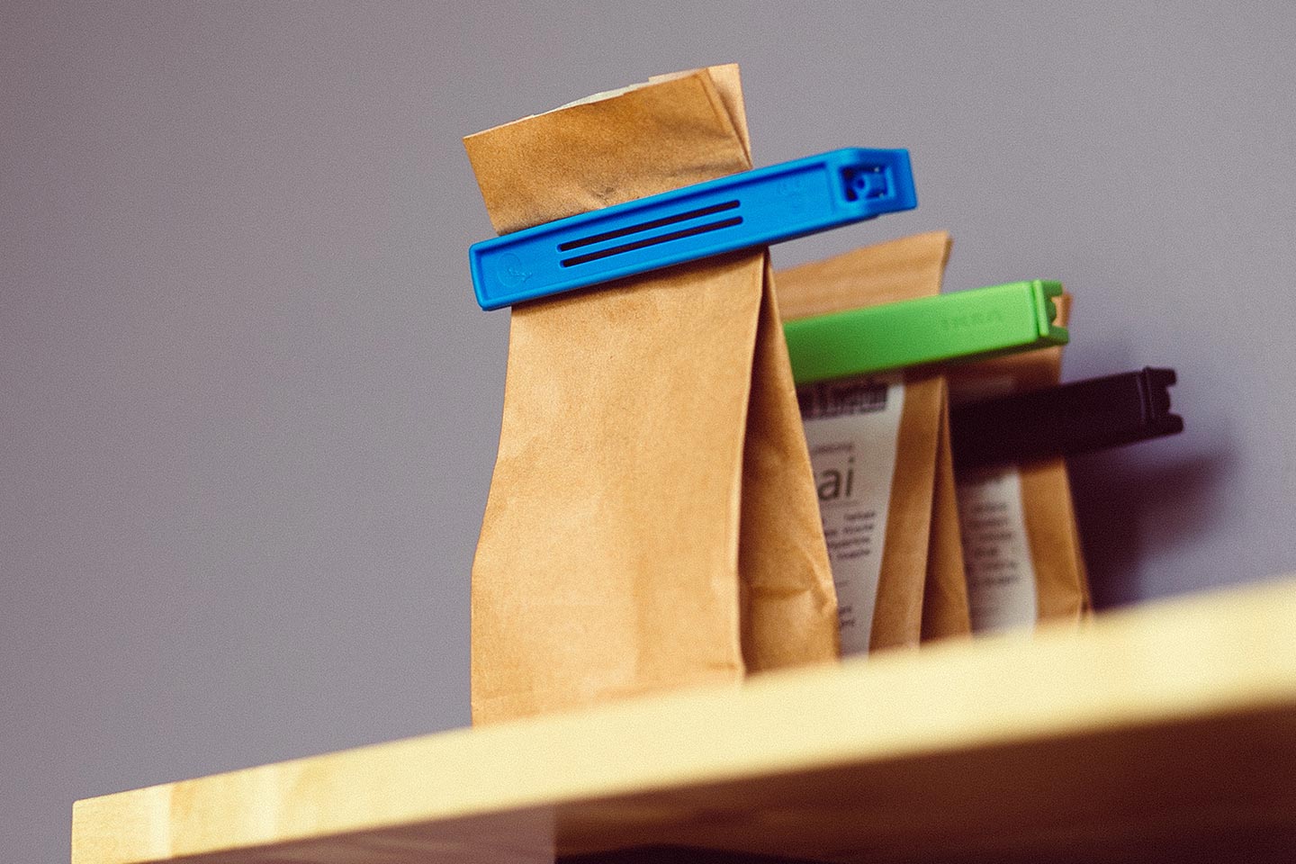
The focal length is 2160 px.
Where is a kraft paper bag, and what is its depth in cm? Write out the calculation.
Position in the image: (641, 434)
Edges: (635, 87), (645, 688)
Size in pixels = sqrt((645 - 635)^2 + (688 - 87)^2) = 601 px
Actual size: about 16.3 cm
Distance from the camera = focal length * actual size / size in pixels = 2160 * 16.3 / 601 = 58.6 cm
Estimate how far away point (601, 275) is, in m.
0.60
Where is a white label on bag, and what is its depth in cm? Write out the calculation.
Position in the image: (854, 486)
Edges: (854, 380), (854, 652)
Size in pixels = 652 - 380 = 272 px
Actual size: about 8.4 cm
Distance from the camera = focal length * actual size / size in pixels = 2160 * 8.4 / 272 = 66.7 cm
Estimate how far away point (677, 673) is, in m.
0.56
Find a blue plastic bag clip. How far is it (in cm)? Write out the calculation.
Position in the image: (694, 226)
Edges: (476, 276), (912, 171)
Size in pixels = sqrt((912 - 476)^2 + (276 - 171)^2) = 448 px
Actual size: about 12.2 cm
Distance from the camera = focal length * actual size / size in pixels = 2160 * 12.2 / 448 = 58.8 cm
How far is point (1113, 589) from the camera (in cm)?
72.5
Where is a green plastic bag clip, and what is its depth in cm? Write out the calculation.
Position in the image: (925, 330)
Edges: (788, 351), (1055, 310)
Size in pixels = sqrt((1055 - 788)^2 + (351 - 310)^2) = 270 px
Actual size: about 8.3 cm
Distance from the camera = focal length * actual size / size in pixels = 2160 * 8.3 / 270 = 66.4 cm
